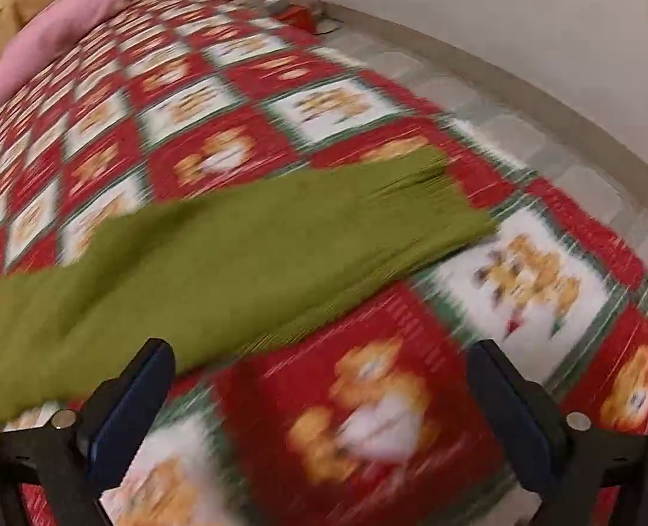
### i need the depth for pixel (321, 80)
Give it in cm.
30.3 cm or so.

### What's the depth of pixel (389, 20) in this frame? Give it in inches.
49.5 in.

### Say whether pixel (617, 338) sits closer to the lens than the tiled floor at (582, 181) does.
Yes

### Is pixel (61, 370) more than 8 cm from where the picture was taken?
Yes

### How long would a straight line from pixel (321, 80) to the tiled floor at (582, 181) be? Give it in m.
It's about 0.928 m.

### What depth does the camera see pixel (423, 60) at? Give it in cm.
Depth: 126.1 cm.

